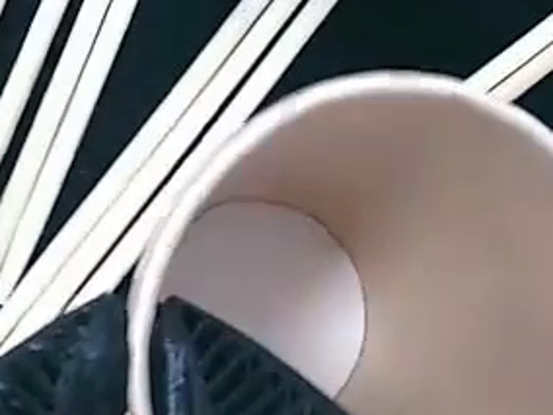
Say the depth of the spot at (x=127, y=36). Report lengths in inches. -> 8.2 inches
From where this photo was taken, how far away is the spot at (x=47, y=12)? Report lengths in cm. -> 20.2 centimeters
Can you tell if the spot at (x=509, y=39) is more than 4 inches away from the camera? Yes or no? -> yes
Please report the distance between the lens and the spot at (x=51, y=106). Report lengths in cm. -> 20.2 centimeters
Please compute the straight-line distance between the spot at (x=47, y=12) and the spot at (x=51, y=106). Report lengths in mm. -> 22 millimeters
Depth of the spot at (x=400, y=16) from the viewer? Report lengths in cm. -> 23.0 centimeters
